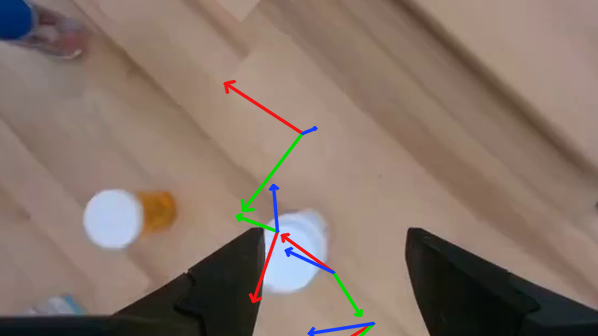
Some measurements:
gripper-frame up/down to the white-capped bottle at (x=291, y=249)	Down: 0.062 metres
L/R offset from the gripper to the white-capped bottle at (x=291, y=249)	Left: 0.019 metres
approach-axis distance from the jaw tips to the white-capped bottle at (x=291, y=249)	0.097 metres
